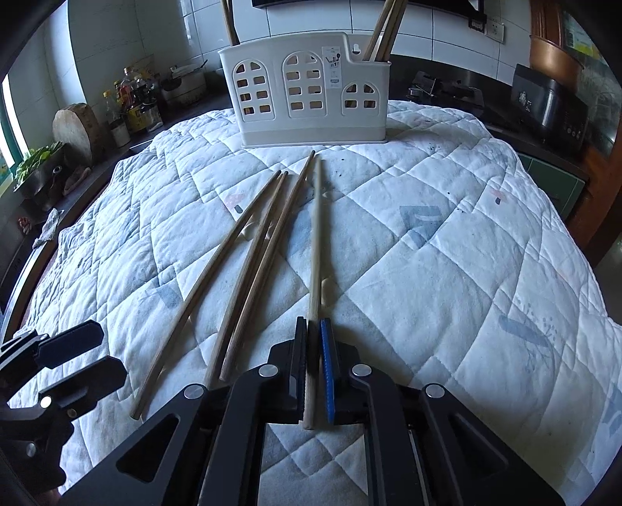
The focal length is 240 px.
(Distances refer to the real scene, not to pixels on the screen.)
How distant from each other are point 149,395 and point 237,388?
9.1 cm

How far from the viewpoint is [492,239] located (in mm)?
153

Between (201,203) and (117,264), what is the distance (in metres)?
0.106

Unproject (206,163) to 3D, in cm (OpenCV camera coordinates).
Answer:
(-13.5, -13.2, 27.1)

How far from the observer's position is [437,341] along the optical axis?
0.378 feet

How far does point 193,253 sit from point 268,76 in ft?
0.676

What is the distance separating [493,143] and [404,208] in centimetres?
28.0

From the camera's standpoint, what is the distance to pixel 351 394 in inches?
2.85

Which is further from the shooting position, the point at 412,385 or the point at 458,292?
the point at 458,292

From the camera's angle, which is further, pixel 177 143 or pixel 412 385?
pixel 177 143

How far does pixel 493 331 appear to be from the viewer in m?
0.112

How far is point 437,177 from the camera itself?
208 mm

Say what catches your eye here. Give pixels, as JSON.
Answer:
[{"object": "round wooden block", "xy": [75, 128]}]

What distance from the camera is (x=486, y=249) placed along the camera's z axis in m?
0.149

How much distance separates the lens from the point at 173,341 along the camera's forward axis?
0.128m

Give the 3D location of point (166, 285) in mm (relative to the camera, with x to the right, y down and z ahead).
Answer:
(-107, 15, 157)

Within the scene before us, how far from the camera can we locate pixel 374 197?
7.64 inches
